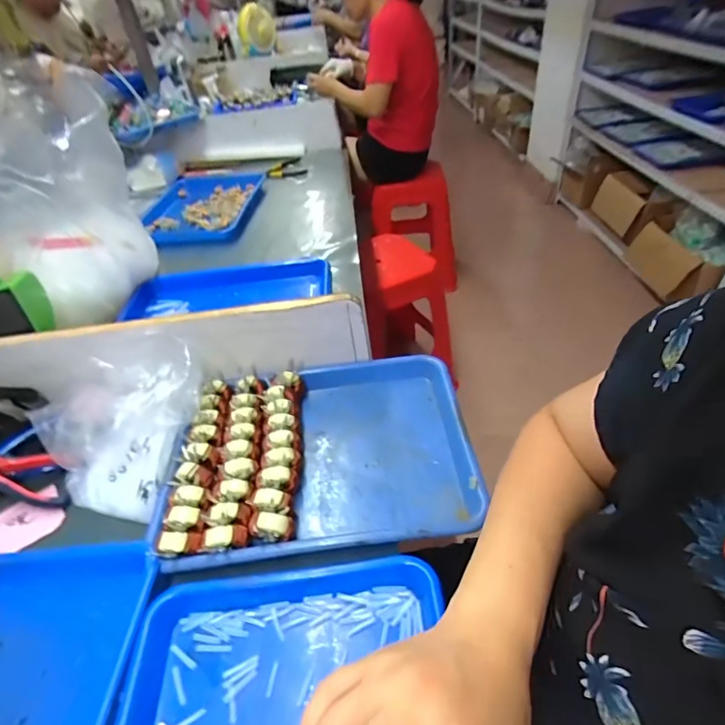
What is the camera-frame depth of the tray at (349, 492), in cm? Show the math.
Edges: (160, 563), (482, 519)
True span across the view ≈ 36.3 cm
Span in pixels = sqrt((482 - 160)^2 + (563 - 519)^2) = 325 px
Focal length ≈ 460 px
Distance = focal length * true span / span in pixels = 460 * 36.3 / 325 = 51.4 cm
